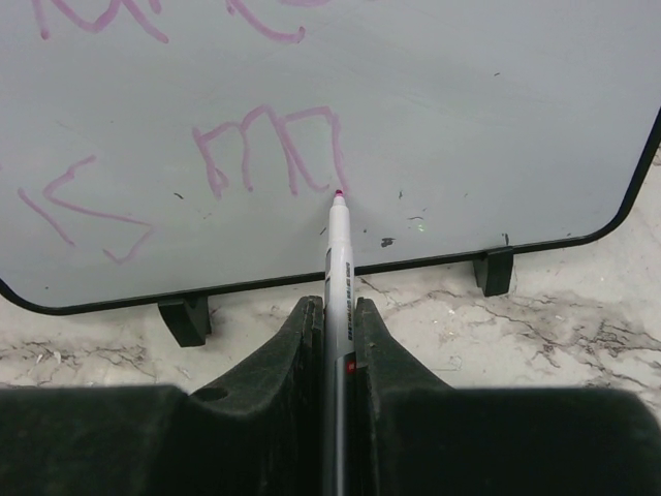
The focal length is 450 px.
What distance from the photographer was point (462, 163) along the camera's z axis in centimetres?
17.9

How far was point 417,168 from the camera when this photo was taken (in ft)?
0.593

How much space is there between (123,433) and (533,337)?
0.245 meters

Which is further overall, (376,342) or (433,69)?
(433,69)

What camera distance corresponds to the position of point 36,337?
25.0 cm

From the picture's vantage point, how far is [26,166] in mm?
175

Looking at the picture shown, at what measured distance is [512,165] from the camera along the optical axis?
0.180 m

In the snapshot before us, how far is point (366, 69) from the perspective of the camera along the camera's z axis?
152 mm

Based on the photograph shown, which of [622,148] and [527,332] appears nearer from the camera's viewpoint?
[622,148]

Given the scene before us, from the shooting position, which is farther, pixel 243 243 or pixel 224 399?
pixel 243 243

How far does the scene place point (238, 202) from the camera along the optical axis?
0.190 metres

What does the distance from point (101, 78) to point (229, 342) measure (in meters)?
0.143

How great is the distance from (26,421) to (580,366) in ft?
0.862

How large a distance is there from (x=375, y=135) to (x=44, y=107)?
116 mm

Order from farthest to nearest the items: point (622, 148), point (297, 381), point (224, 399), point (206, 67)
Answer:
point (622, 148), point (206, 67), point (297, 381), point (224, 399)

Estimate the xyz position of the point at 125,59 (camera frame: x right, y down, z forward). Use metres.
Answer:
(-0.066, -0.061, 0.149)

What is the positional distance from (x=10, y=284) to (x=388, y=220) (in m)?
0.180

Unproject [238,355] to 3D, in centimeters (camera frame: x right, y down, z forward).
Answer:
(-4.9, 5.8, 24.4)

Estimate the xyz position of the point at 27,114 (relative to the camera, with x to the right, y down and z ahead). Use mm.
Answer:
(-105, -46, 161)

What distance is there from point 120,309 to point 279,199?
0.123 metres

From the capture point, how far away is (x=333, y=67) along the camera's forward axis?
0.152m

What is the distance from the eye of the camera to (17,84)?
153 millimetres

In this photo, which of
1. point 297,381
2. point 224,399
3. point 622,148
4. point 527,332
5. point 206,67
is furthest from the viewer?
point 527,332
